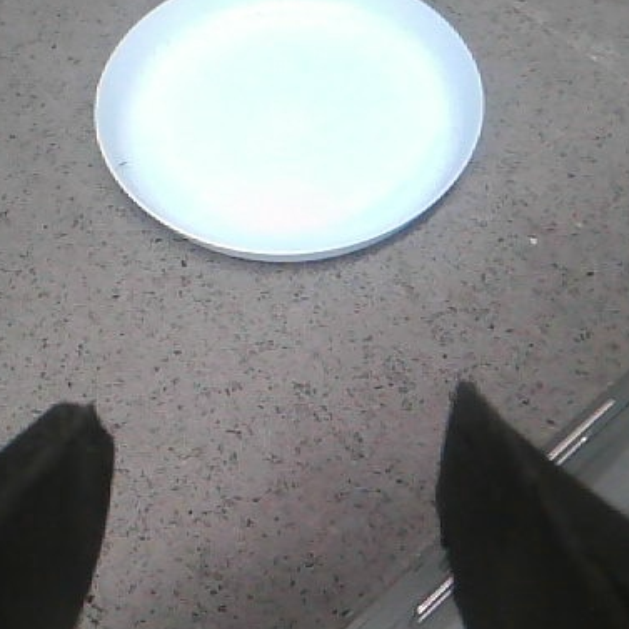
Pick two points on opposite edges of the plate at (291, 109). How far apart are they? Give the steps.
Actual size ~ 18.2 cm
Opposite edges: (94, 114), (481, 114)
Size in the image = 481 - 94 = 387 px
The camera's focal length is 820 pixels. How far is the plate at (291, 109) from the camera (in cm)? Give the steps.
Distance from the camera = focal length * actual size / size in the image = 820 * 18.2 / 387 = 38.6 cm
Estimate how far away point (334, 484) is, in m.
0.31
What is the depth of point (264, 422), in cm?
32.3
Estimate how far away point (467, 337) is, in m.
0.34
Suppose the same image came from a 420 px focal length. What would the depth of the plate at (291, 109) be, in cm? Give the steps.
Distance from the camera = focal length * actual size / size in the image = 420 * 18.2 / 387 = 19.8 cm
